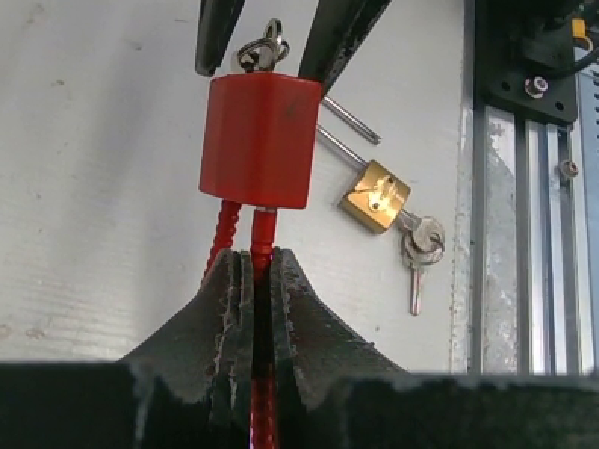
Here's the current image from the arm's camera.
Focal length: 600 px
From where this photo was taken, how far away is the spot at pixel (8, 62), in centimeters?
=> 26.1 centimeters
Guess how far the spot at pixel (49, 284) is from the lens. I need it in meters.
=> 0.239 meters
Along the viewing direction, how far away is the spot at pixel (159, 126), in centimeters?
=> 27.8 centimeters
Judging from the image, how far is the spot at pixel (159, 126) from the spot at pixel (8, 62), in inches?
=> 2.9 inches
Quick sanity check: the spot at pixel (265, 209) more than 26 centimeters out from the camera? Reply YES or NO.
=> NO
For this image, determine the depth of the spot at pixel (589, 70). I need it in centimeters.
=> 41.1 centimeters
